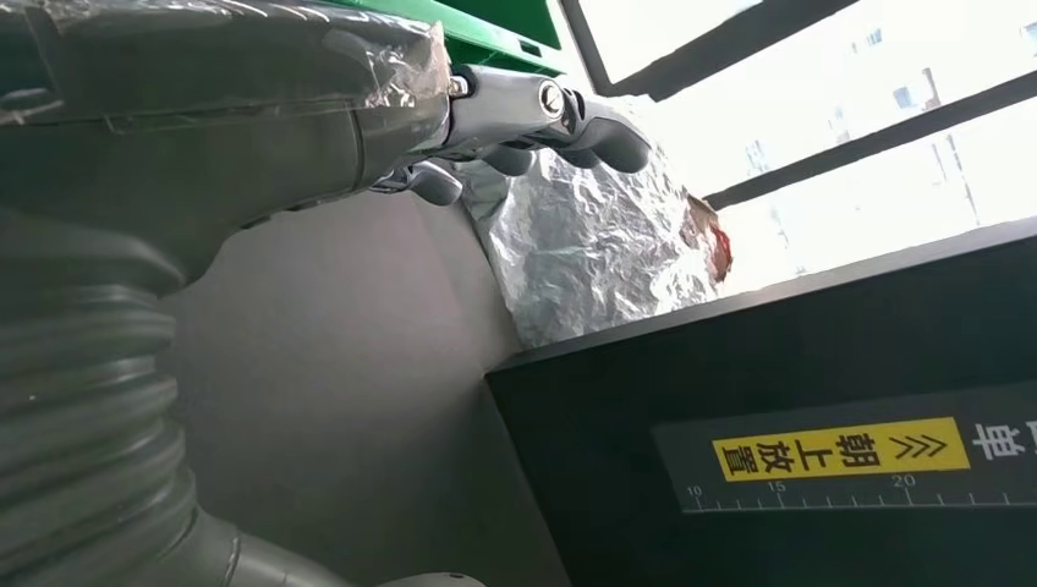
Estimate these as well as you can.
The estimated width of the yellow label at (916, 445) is 2 cm.
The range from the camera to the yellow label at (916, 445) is 21 cm.
